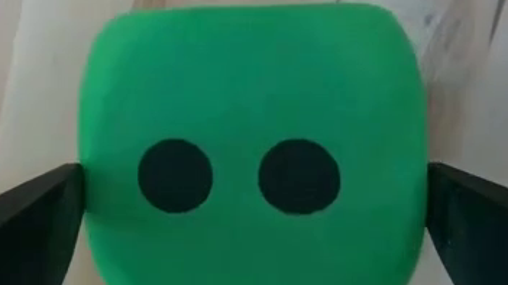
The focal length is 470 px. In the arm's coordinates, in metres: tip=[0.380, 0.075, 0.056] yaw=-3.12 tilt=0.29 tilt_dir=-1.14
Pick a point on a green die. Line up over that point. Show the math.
Green die: pixel (254, 169)
Spot straight below the gripper: (254, 179)
Gap right in the picture ≈ 0.000 m
Gap up in the picture ≈ 0.004 m
Picture right, in the arm's axes = (cos(yaw), sin(yaw)) = (cos(-3.12), sin(-3.12)) = (-1.000, -0.022)
Picture up, in the arm's axes = (-sin(yaw), cos(yaw)) = (0.022, -1.000)
Move = gap right · picture right + gap up · picture up = 0.000 · (-1.000, -0.022) + 0.004 · (0.022, -1.000) = (0.000, -0.004) m
New position = tip + move = (0.380, 0.075) + (0.000, -0.004) = (0.380, 0.071) m
Distance to move = √(0.000² + (-0.004)²) = 0.004 m
Already lined up (within 0.02 m)? 0.004 < 0.02, so yes
